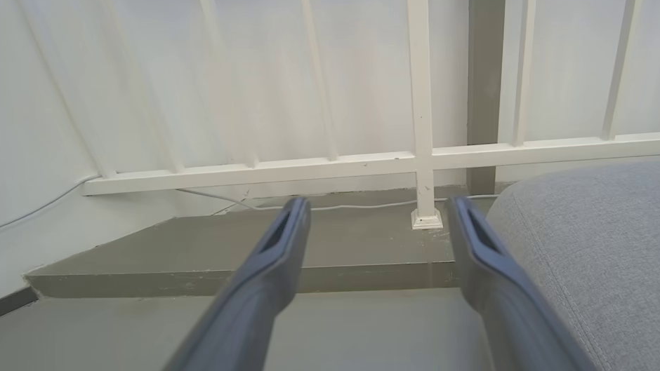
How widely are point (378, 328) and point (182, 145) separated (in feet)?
2.55

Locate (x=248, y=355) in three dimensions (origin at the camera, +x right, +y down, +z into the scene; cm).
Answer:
(-1.7, 3.5, 7.2)

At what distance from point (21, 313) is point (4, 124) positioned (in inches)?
18.85

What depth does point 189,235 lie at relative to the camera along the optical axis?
97.3 cm

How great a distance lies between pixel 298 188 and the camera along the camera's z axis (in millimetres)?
1124

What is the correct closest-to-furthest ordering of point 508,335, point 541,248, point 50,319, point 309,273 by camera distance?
1. point 508,335
2. point 541,248
3. point 309,273
4. point 50,319

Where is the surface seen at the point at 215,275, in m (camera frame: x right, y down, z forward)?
(-0.259, 0.206, 0.820)

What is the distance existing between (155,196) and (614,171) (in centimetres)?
107.4

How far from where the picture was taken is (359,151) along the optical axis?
1.04 metres

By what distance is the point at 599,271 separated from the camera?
283mm

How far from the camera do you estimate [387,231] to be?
0.83 metres

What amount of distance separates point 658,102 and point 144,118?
4.543ft

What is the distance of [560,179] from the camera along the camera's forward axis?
0.42m

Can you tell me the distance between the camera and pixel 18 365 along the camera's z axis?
2.513 ft

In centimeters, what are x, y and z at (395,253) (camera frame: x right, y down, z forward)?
(14.5, 15.1, 75.0)

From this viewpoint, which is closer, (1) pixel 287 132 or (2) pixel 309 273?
(2) pixel 309 273

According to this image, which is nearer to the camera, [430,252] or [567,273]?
[567,273]

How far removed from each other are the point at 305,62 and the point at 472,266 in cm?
93.6

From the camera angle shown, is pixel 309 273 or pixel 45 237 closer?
pixel 309 273

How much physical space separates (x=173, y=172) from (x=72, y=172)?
0.854 ft

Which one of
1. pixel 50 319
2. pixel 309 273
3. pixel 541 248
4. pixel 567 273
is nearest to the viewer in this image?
pixel 567 273

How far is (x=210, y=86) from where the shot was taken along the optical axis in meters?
1.02

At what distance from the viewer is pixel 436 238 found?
2.536ft
